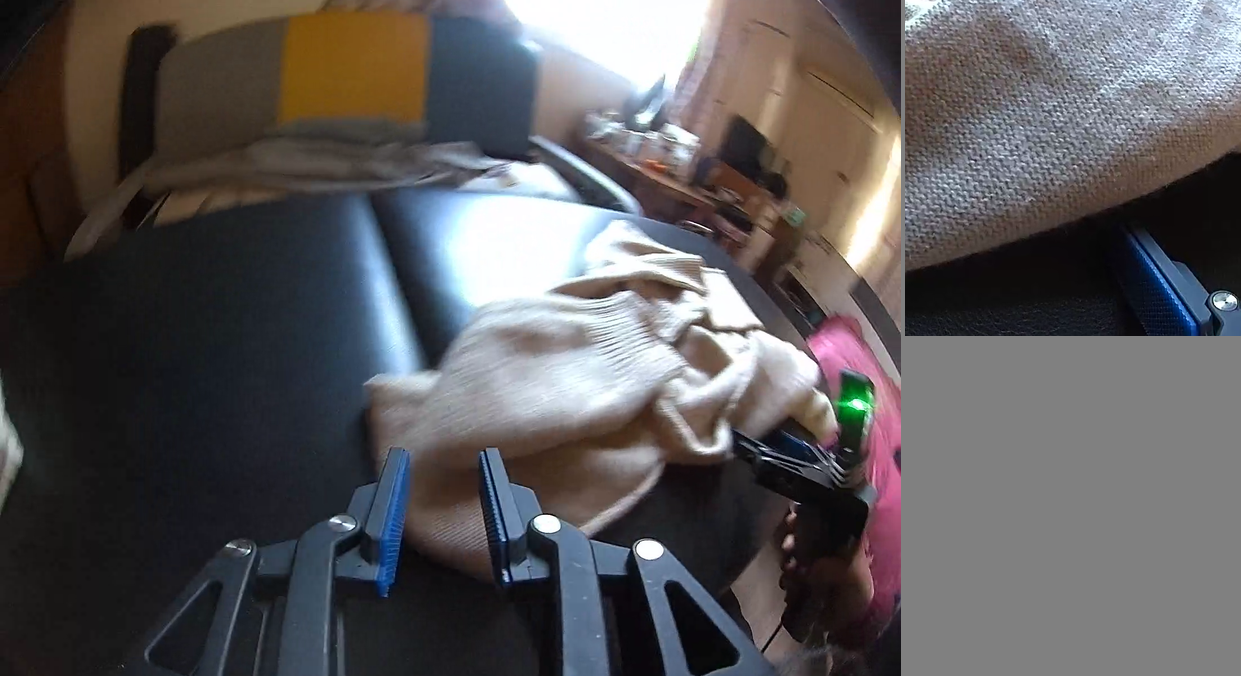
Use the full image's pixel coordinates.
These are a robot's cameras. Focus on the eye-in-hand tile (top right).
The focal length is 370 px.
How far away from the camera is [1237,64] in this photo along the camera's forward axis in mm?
127

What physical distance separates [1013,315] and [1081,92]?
2.96 inches

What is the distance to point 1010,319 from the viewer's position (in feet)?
0.378

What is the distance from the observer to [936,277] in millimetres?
116

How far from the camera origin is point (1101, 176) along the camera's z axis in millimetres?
108

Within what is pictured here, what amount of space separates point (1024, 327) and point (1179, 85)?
0.306ft

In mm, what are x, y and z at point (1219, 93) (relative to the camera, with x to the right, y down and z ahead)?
(53, -23, 121)

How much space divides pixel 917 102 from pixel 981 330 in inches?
3.02

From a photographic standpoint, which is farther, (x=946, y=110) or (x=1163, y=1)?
(x=1163, y=1)

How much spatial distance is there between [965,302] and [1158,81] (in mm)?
95

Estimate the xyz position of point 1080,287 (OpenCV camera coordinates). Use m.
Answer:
(0.005, 0.042, 0.126)

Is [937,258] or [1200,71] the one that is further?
[1200,71]

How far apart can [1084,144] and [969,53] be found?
0.145ft

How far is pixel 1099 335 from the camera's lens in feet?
0.390

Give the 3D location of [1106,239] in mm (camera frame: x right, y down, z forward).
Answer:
(13, 25, 130)

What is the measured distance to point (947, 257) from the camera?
0.334ft

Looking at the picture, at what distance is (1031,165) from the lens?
10.4cm

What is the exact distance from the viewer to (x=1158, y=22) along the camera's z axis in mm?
127

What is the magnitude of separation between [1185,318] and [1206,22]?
0.350 feet

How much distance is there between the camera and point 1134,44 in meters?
0.121

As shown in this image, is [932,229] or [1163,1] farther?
[1163,1]
